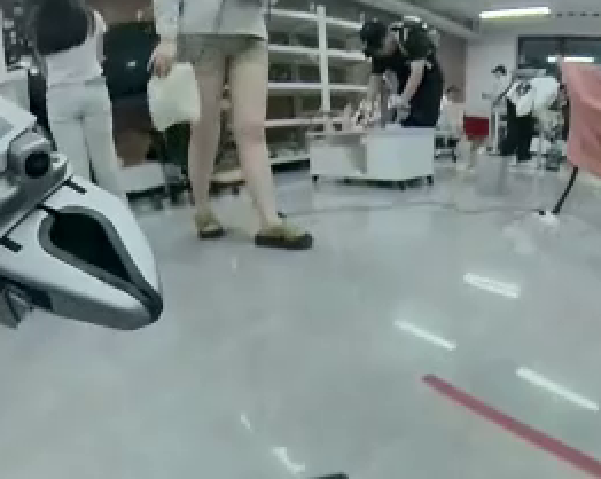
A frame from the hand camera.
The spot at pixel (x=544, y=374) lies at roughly 0.54 metres from the camera.
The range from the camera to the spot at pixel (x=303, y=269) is 1.20 metres.
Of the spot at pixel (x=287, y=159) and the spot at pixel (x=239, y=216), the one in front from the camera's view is the spot at pixel (x=239, y=216).
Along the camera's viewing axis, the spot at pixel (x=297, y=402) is 0.57 metres out.
